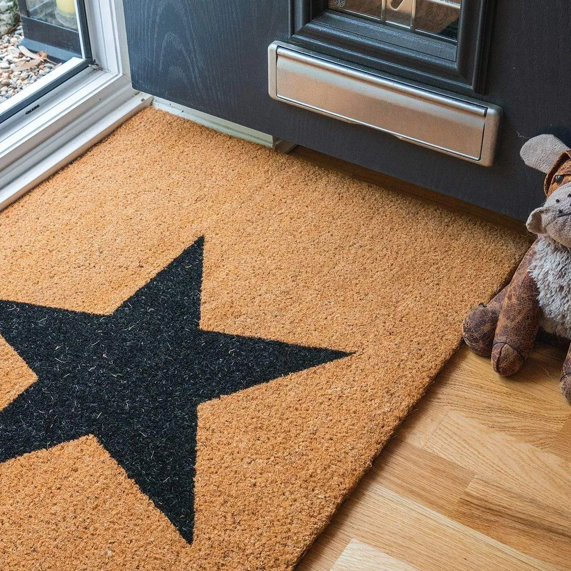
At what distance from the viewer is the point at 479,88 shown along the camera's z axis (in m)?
1.43

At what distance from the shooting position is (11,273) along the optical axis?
1.54 metres

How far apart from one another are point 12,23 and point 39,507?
1103mm

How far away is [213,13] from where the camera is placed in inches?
65.5

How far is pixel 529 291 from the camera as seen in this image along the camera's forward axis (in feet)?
4.35

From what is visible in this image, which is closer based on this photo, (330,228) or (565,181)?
(565,181)

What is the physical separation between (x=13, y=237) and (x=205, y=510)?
665 millimetres

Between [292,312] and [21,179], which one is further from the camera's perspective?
[21,179]

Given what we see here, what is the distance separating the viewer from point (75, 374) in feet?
4.49

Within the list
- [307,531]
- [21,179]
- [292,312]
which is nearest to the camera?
[307,531]

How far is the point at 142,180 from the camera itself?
5.64 feet

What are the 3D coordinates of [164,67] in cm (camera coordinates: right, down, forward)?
(-23, -42, 180)

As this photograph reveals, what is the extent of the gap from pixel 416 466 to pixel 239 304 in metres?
0.39

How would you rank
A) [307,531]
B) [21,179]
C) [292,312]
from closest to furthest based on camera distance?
[307,531]
[292,312]
[21,179]

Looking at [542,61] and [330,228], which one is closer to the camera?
[542,61]

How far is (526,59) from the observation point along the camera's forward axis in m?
1.37

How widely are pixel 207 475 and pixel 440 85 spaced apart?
70 centimetres

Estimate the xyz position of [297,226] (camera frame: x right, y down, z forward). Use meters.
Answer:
(0.02, -0.10, 1.61)

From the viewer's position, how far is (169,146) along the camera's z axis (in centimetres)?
180

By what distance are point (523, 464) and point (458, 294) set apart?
1.06 ft

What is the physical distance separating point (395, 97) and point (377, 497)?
65cm

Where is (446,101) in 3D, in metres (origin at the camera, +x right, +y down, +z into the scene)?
(0.25, -0.29, 1.45)

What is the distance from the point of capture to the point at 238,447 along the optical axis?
1.26 meters
